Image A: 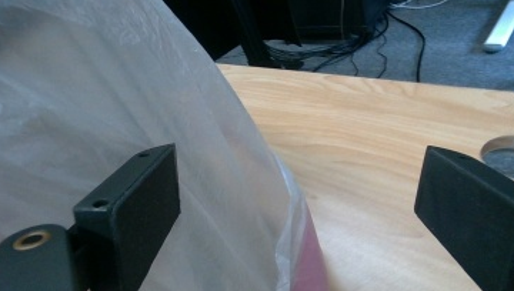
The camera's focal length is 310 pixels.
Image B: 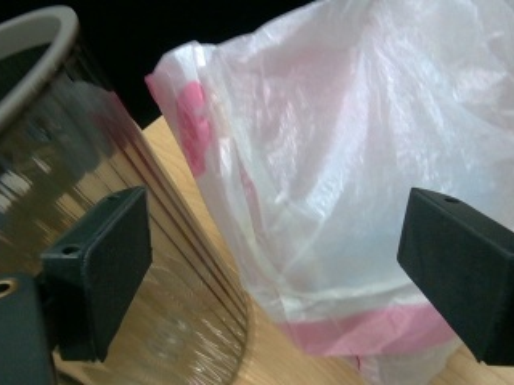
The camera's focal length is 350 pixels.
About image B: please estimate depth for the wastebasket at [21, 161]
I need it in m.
roughly 0.122 m
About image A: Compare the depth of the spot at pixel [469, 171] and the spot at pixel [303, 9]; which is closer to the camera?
the spot at pixel [469, 171]
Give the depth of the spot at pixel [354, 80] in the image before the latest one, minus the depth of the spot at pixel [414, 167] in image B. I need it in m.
0.223 m
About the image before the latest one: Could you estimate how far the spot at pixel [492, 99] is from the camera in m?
roughly 0.307 m
